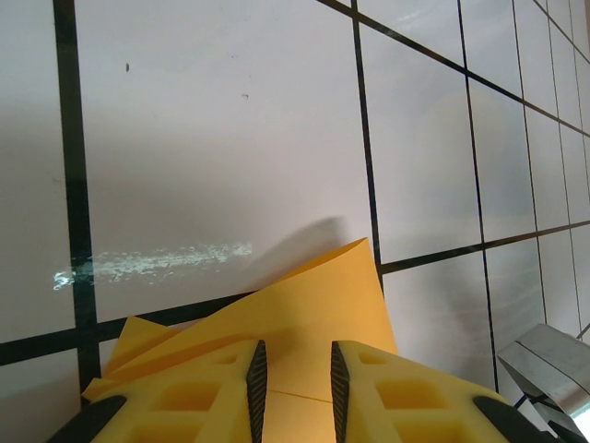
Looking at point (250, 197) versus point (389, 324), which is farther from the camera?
point (389, 324)

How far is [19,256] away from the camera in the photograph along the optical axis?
0.068 m

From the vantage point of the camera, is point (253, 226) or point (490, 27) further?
point (490, 27)

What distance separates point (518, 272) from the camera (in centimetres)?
23.9

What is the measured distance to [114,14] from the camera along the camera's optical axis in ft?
0.270

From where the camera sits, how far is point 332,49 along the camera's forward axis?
5.17 inches

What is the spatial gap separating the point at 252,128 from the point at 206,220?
3.1 centimetres

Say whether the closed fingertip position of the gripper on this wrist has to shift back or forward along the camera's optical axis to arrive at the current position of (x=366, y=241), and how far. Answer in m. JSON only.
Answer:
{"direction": "forward", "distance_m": 0.034}

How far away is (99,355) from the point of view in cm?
7.5

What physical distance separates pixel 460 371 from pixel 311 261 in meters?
0.114

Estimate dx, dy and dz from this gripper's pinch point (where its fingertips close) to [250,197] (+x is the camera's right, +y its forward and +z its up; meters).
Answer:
(-0.014, 0.009, 0.041)

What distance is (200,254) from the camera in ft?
0.302

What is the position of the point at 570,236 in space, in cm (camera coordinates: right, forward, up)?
(25.7, 33.4, -1.2)

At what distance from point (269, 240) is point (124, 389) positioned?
0.053 meters

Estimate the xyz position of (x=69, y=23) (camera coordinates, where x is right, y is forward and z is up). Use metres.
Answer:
(-0.047, 0.076, 0.042)

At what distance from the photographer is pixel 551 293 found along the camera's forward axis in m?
0.285

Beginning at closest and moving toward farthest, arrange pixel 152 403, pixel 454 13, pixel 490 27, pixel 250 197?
pixel 152 403 → pixel 250 197 → pixel 454 13 → pixel 490 27

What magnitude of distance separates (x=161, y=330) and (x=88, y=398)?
19 millimetres

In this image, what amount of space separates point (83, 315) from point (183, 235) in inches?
1.07

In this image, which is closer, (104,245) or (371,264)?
(104,245)

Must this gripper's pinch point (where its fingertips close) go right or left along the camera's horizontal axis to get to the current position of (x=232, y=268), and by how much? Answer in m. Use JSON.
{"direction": "left", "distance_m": 0.018}

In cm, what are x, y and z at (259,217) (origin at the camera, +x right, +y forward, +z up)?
(-1.0, 10.5, 0.2)

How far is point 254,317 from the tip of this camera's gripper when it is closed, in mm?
15

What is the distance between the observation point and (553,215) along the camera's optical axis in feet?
0.995

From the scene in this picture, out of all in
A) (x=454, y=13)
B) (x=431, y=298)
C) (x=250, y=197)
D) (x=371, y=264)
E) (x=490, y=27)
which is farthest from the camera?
(x=490, y=27)

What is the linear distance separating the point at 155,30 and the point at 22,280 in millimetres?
63

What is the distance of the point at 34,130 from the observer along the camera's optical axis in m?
0.071
